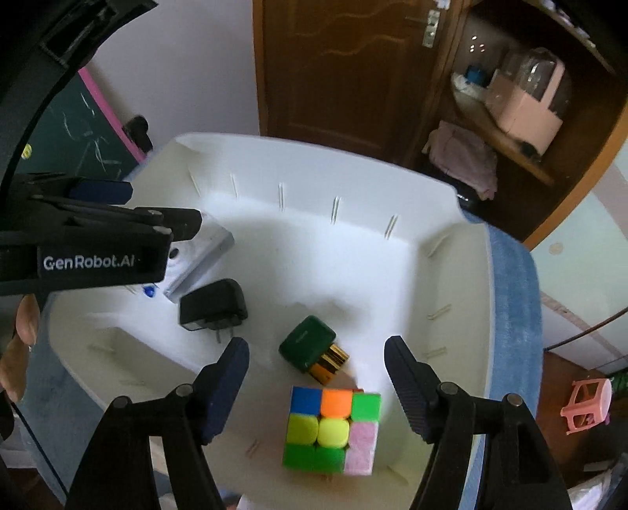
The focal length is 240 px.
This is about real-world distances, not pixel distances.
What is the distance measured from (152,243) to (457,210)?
219 millimetres

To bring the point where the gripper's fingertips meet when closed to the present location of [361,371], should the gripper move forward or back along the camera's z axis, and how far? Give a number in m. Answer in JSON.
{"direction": "forward", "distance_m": 0.057}

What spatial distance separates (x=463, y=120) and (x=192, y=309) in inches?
25.37

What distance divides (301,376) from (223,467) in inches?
3.78

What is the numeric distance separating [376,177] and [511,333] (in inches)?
8.76

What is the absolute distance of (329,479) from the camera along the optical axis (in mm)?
118

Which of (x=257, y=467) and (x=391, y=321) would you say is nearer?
(x=257, y=467)

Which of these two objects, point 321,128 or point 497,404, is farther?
point 321,128

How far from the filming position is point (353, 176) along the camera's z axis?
19.4 cm

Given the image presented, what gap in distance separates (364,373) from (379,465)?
0.083 m

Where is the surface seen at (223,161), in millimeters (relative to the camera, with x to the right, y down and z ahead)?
(-97, -118, 216)

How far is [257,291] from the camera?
0.212 m

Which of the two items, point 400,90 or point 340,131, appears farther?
point 340,131

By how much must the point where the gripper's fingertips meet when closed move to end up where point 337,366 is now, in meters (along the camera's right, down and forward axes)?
(0.012, 0.025, 0.029)

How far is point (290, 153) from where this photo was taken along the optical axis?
0.191m

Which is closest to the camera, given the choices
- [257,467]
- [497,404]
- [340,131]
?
[497,404]

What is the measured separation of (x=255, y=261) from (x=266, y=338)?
0.075 m

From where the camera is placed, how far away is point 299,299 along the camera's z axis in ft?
0.692

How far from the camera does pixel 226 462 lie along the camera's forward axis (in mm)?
106

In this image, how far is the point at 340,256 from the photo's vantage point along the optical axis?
23.2cm

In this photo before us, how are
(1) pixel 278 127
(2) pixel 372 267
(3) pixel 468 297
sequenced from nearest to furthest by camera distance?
(3) pixel 468 297
(2) pixel 372 267
(1) pixel 278 127

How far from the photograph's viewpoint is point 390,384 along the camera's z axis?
182 mm

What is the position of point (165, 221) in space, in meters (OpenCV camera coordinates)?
(-0.071, -0.026, 0.096)

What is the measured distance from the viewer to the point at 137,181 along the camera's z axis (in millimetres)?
167

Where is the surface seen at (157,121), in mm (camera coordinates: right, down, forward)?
(-565, -548, 583)

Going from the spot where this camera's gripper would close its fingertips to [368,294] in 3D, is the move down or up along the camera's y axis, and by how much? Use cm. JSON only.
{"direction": "up", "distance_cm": 2.0}

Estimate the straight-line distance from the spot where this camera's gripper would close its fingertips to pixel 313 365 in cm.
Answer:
3.5
